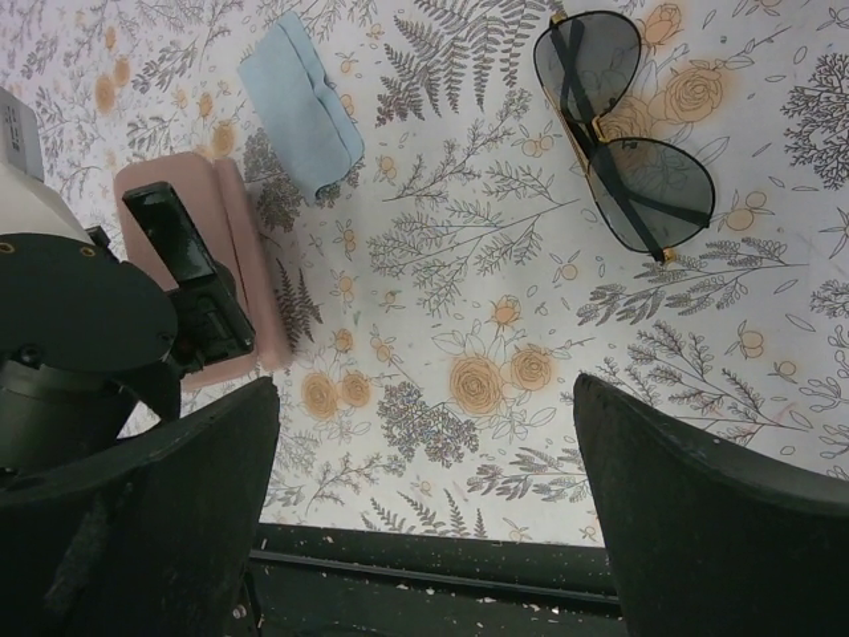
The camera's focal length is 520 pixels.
(1) Where in the image can you see the blue cloth? If it isn't there, say "missing".
Solution: (303,120)
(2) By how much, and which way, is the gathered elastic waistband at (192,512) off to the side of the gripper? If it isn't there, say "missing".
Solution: missing
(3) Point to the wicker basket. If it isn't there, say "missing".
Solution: missing
